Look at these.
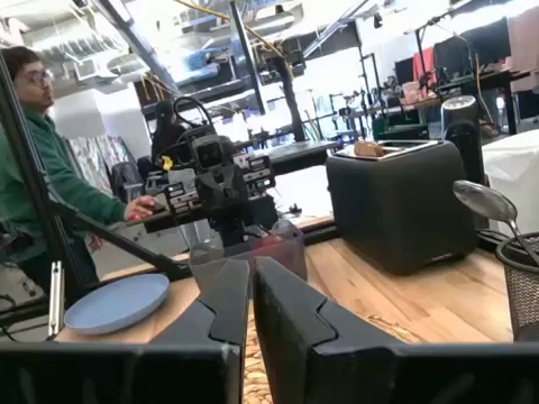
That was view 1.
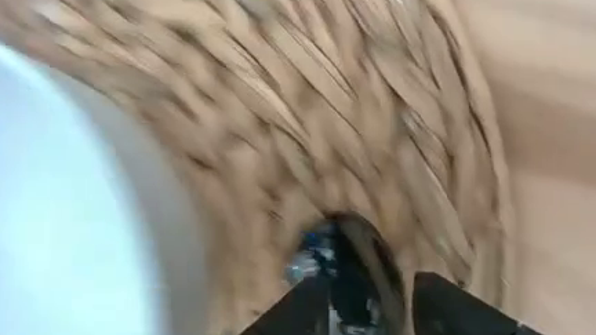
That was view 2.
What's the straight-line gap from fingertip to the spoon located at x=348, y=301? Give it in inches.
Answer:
roughly 1.9in
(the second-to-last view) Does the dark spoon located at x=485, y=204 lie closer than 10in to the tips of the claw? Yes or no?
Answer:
no
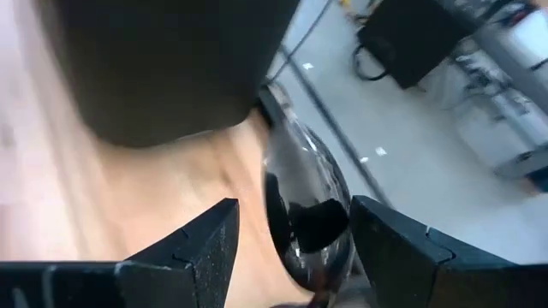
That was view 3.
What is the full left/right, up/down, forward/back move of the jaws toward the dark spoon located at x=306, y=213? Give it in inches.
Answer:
right: 0.1in, down: 0.1in, back: 0.2in
